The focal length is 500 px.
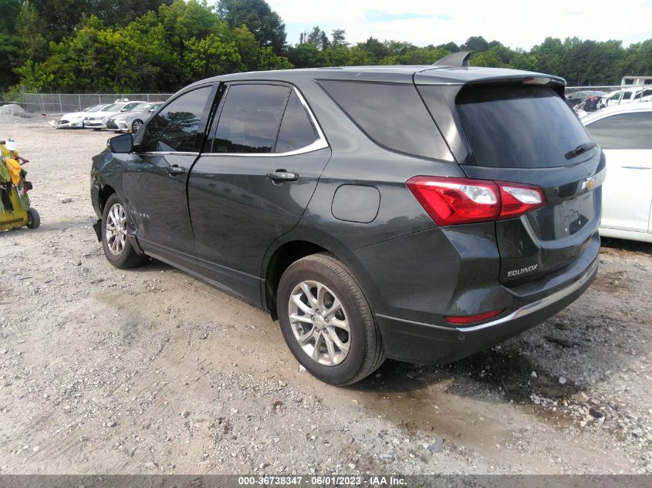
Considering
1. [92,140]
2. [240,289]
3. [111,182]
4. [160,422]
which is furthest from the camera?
[92,140]

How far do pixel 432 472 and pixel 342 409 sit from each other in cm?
67

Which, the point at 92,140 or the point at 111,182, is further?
the point at 92,140

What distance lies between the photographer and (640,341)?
3.67 meters

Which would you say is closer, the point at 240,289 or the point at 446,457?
the point at 446,457

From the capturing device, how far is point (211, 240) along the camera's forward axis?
371cm

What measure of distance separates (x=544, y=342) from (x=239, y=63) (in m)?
60.8

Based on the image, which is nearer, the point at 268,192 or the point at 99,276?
the point at 268,192

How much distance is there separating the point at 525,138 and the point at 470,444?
1.67 m

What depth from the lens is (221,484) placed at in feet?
7.88

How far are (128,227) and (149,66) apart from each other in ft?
158

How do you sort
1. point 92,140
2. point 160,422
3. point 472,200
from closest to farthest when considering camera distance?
point 472,200
point 160,422
point 92,140

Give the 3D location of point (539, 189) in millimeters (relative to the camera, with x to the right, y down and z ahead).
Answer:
(1087, -279, 2543)

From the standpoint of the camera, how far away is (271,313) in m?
3.52

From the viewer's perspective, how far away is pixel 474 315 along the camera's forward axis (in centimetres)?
246

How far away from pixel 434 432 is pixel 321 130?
184 cm

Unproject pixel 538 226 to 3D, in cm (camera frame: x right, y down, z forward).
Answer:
(110, -9, 258)

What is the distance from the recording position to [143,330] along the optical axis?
3.92m

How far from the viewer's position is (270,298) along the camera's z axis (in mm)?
3426

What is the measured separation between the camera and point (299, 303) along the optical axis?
3137 mm

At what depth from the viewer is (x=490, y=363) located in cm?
341

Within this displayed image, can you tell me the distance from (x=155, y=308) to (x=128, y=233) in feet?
3.00

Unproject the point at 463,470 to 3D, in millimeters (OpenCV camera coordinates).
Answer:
(678, 1120, 2469)
